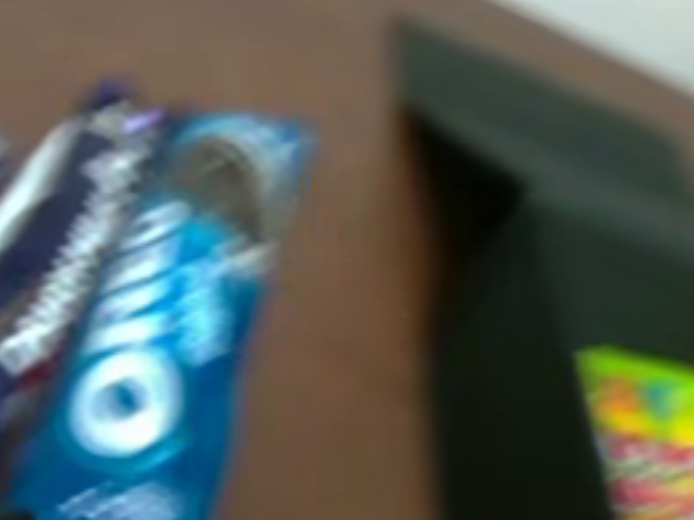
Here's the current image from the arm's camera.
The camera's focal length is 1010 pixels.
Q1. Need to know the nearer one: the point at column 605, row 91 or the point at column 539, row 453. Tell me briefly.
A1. The point at column 539, row 453 is in front.

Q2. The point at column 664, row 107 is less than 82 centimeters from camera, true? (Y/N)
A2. Y.

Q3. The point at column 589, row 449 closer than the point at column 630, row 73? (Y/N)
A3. Y.

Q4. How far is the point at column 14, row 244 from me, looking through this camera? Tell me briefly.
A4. Roughly 29.5 centimeters.

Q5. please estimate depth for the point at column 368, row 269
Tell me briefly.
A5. Its depth is about 39.4 centimeters.

